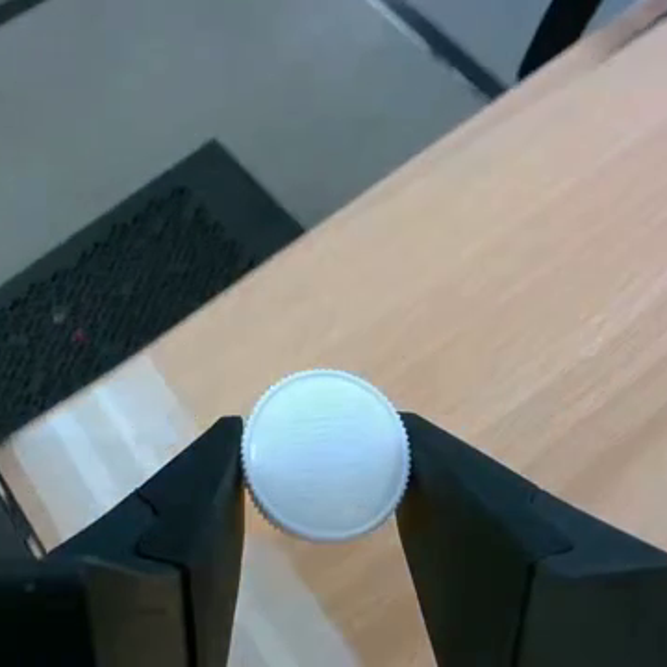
For my lab report, what is the width of the white cap? Answer in cm. -> 2.5 centimetres
How far off is the white cap from whoever took this picture? Answer in cm. -> 9.0 centimetres
